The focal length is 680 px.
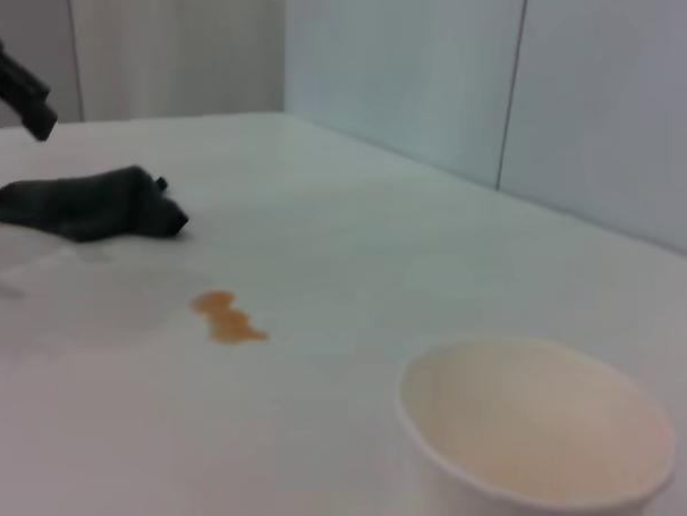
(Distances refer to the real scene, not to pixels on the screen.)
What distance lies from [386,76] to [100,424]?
0.547 meters

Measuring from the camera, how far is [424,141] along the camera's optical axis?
715mm

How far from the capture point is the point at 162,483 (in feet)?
0.852

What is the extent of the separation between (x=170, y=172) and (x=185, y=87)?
74.4 cm

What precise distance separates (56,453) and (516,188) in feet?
1.540

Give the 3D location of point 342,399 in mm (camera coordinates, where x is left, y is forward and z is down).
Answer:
(0, 316, 65)

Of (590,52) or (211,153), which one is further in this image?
(211,153)

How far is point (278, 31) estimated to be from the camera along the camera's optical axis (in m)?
1.079

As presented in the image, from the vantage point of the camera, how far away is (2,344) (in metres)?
0.346

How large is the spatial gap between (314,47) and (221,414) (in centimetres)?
63.0

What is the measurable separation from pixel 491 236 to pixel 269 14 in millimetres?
707

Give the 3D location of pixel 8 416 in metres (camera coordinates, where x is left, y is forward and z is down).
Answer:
(0.140, 0.293, 0.066)

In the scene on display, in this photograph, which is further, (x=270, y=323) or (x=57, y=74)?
(x=57, y=74)

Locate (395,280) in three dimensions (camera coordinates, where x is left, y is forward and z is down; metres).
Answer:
(-0.033, 0.443, 0.015)

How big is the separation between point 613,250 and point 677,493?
0.915 ft

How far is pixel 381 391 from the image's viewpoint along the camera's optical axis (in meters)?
0.323

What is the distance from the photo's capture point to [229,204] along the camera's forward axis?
0.562 m

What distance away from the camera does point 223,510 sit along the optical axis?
0.814ft

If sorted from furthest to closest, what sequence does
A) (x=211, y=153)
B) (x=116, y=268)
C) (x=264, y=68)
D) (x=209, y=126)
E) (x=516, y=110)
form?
(x=264, y=68) > (x=209, y=126) > (x=211, y=153) > (x=516, y=110) > (x=116, y=268)

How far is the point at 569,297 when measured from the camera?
1.428 feet

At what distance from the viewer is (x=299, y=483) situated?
263 mm

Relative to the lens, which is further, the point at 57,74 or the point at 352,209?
the point at 57,74

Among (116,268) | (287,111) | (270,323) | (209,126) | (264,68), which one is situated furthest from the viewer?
(264,68)
